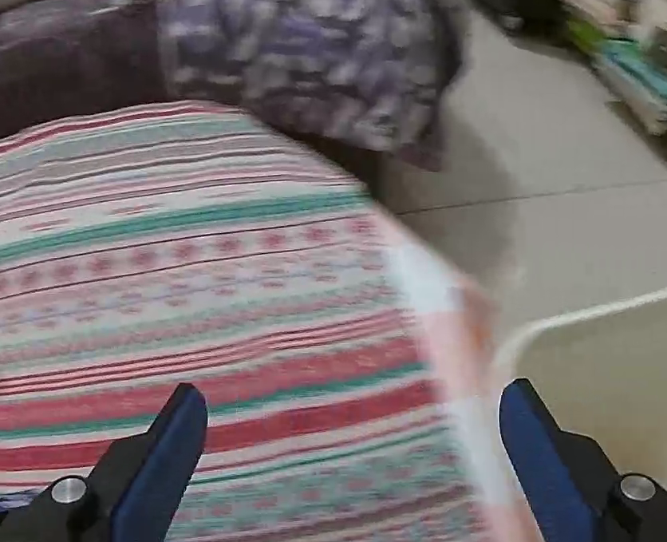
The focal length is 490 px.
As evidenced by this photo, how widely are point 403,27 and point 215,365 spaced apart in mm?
377

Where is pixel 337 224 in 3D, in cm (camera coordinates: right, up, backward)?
(0.2, 3.1, -32.7)

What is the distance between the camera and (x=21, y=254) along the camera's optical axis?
30.5 centimetres

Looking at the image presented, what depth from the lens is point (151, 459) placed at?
0.08m

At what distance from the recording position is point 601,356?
29.2cm

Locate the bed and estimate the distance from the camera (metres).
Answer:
[125,257], 0.306 metres

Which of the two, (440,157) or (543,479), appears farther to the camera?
(440,157)

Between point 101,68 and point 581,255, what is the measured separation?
66.4cm

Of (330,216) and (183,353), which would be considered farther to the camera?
(330,216)

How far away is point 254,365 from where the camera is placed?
0.26m

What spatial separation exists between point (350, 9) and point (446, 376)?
0.36 m

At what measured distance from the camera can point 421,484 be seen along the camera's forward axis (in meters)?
0.21

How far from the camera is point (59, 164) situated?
373mm

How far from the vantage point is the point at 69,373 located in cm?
25.5

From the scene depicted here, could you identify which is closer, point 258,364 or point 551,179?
point 258,364

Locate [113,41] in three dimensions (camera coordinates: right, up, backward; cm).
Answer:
(-22.2, 22.8, -41.8)

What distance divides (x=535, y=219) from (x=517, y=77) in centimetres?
46.5

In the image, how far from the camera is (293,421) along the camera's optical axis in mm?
238
